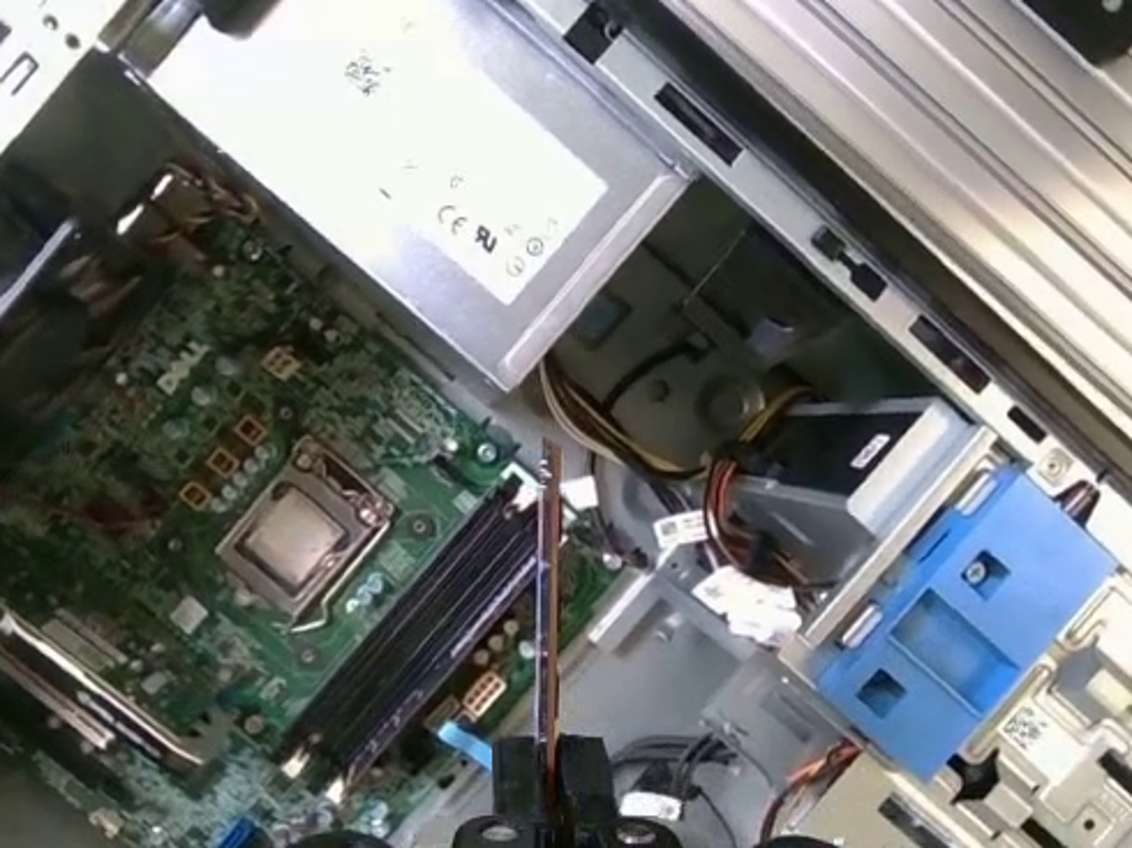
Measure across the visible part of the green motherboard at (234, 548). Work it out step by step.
Physical size ≈ 24.4 cm
Edges: (40, 776), (401, 354)
Size in pixels = √((401 − 40)² + (776 − 354)²) = 555 px
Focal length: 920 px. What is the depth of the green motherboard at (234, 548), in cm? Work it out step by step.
Depth = focal length × physical size ÷ size in pixels = 920 × 24.4 ÷ 555 = 40.4 cm
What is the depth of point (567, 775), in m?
0.15
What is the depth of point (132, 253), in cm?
29.2
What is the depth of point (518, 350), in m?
0.25
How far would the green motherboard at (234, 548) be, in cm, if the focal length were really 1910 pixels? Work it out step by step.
Depth = focal length × physical size ÷ size in pixels = 1910 × 24.4 ÷ 555 = 84.0 cm
